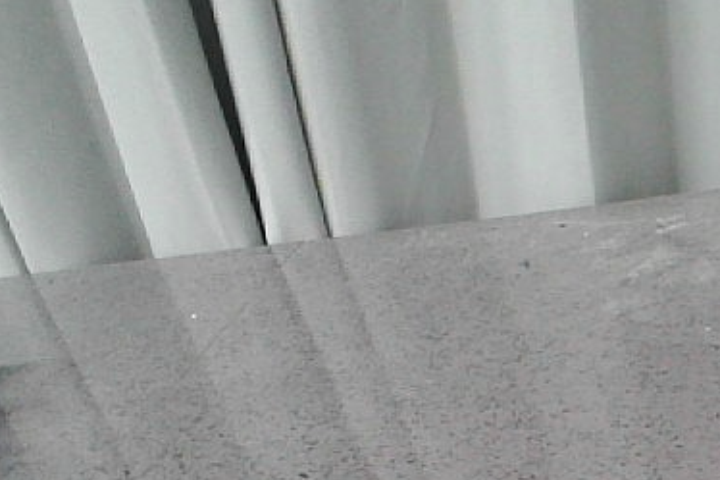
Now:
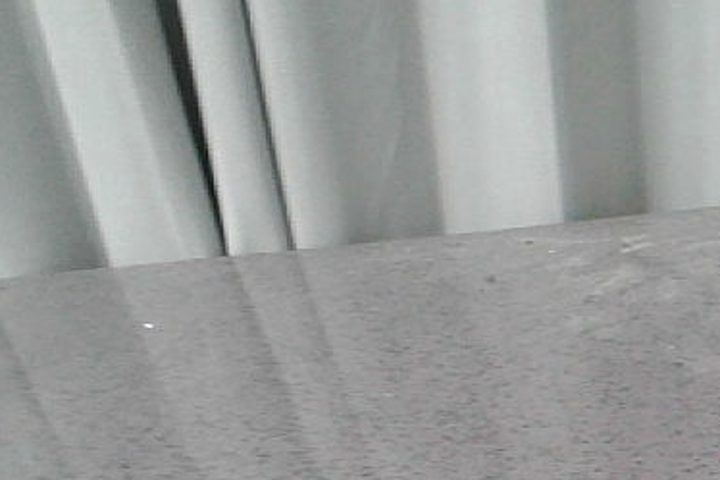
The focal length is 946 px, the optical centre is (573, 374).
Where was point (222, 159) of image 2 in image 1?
[259, 148]
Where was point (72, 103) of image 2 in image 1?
[111, 96]
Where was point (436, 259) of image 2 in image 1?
[471, 244]
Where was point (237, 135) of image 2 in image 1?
[274, 125]
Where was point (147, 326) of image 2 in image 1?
[192, 316]
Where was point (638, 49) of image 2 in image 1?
[670, 27]
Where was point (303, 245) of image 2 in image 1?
[340, 233]
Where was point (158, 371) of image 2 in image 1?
[205, 360]
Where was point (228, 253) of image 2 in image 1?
[267, 242]
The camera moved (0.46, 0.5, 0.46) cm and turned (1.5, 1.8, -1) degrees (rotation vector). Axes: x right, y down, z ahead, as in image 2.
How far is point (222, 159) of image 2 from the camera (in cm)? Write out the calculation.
In image 1: (259, 148)
Lens distortion: small
Corrected for the turn = (259, 148) rotated by (-1.5, -1.8, 1) degrees = (231, 166)
Parallax in x = 231 - 222 = 9 px, too small to triangulate
Depth ~ 74.9 cm
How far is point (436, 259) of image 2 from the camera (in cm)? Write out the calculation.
In image 1: (471, 244)
Lens distortion: small
Corrected for the turn = (471, 244) rotated by (-1.5, -1.8, 1) degrees = (443, 267)
Parallax in y = 267 - 259 = 8 px, too small to triangulate
Depth ~ 72.1 cm
